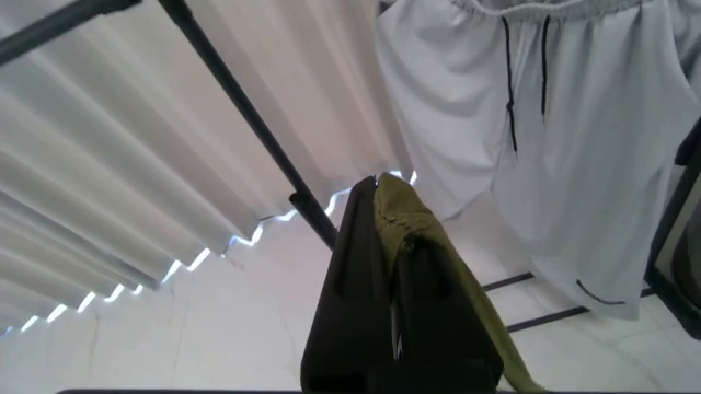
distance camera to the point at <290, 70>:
1.200 m
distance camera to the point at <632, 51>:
0.371 m
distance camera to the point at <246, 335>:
1.398 m
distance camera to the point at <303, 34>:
1.115 m
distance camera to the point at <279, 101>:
1.278 m
